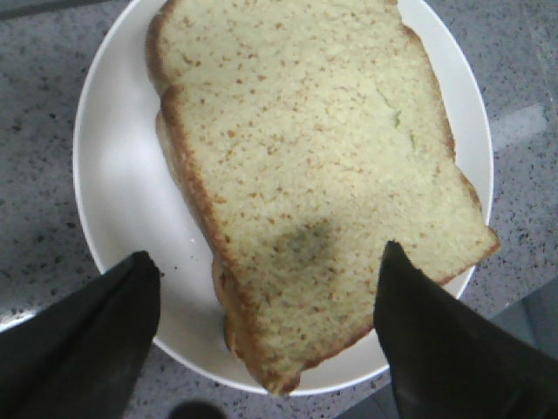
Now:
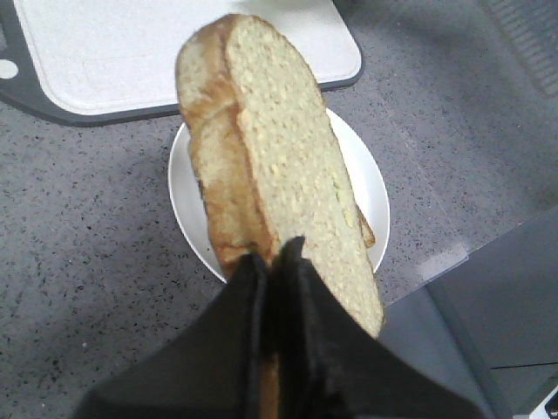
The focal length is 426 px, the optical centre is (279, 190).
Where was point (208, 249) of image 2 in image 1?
[165, 272]
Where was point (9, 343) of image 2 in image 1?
out of view
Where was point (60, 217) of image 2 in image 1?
out of view
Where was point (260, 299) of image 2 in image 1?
on the gripper
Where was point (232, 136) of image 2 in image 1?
moved
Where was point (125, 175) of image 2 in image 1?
[8, 133]
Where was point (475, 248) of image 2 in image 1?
out of view
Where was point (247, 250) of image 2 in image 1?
moved
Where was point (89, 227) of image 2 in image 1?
out of view
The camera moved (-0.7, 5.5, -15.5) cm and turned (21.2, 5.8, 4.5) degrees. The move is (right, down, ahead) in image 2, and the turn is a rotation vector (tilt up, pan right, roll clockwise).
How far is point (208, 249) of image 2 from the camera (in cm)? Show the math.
In image 1: (165, 272)
Lens distortion: small
Corrected for the turn = (165, 272) rotated by (-21.2, -5.8, -4.5) degrees = (109, 477)
Shift in y = 477 - 249 = 228 px
Pixels from centre = 477 - 190 = 287 px
Depth = (focal length · move down - pixels from centre · move ahead) / shift = (426 · 5.5 - 287 · (-15.5)) / 228 = (2343 - (-4448.5)) / 228 = 6791.5 / 228 = 29.8 cm
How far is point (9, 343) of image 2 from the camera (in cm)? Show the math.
In image 1: out of view, so can't triangulate
Estimated depth ≈ 23.1 cm
